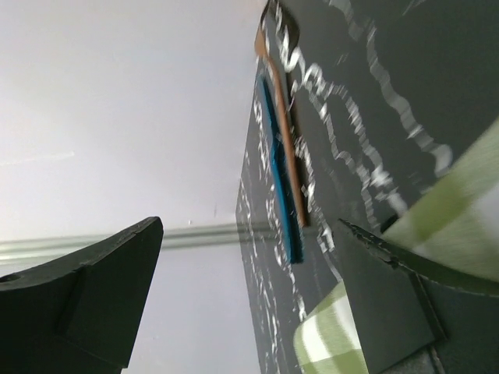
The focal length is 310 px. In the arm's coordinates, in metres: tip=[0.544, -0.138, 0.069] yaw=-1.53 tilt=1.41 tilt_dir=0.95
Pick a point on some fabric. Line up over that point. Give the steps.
Fabric: at (449, 227)
Going straight down, the gripper lands at: (354, 222)
Error right in the image ~ 0.061 m
Error up in the image ~ 0.019 m
Image right, in the arm's axes = (cos(yaw), sin(yaw)) = (cos(-1.53), sin(-1.53)) = (0.041, -0.999)
Image up, in the arm's axes = (-sin(yaw), cos(yaw)) = (0.999, 0.041)
Move = error right * image right + error up * image up = 0.061 * (0.041, -0.999) + 0.019 * (0.999, 0.041) = (0.021, -0.060) m
Target = tip + move = (0.544, -0.138) + (0.021, -0.060) = (0.565, -0.198) m
Distance to move = sqrt(0.021**2 + (-0.060)**2) = 0.064 m
Lined up before the move (within 0.02 m)? 0.064 >= 0.02, so no
